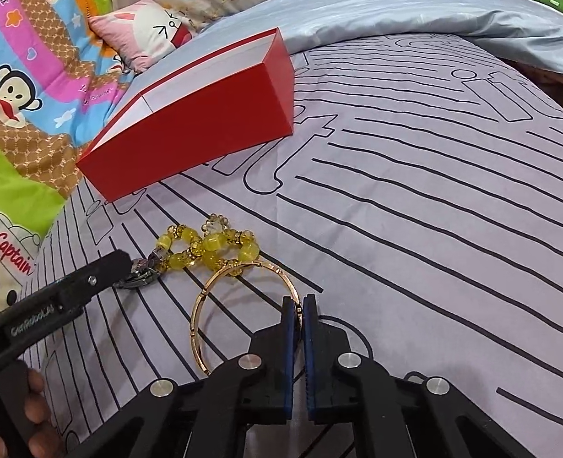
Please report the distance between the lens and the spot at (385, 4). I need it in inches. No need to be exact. 16 in
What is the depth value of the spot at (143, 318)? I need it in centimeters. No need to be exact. 16 cm
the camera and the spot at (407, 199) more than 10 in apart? no
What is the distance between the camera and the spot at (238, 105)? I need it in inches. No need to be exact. 8 in
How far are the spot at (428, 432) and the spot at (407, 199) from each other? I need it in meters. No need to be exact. 0.12 m
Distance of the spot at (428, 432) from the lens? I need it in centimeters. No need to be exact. 5 cm
